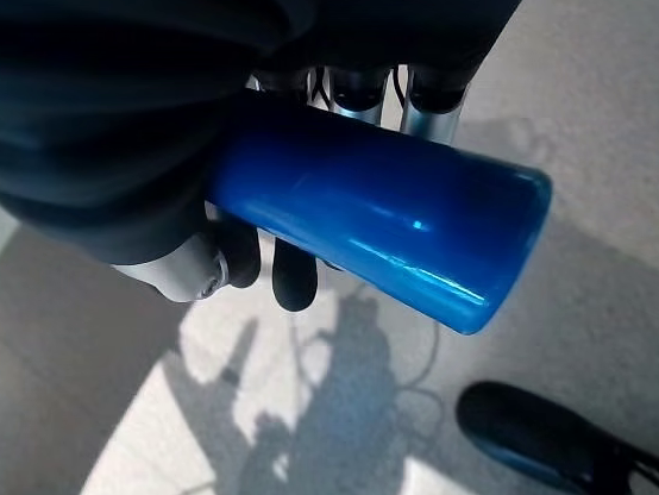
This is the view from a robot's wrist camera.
Say the depth of point (371, 187). (in millimeters) Just the number.
80
How far into the scene is point (389, 374), counting from the camera (millimeters)? Just the number.
475
What's the spatial distance between point (371, 187) and point (457, 226) (millimeters)? Just the number.
19
Is distance camera to point (438, 449) smaller than 1000 millimeters?
yep
depth from camera for point (29, 218)
(in millimeters) Just the number.
67
In this image, is point (415, 214) over 100 millimeters away from the camera?
nope
Quick check: how far is point (438, 449) from point (568, 392) (millimeters)? Just the number.
167
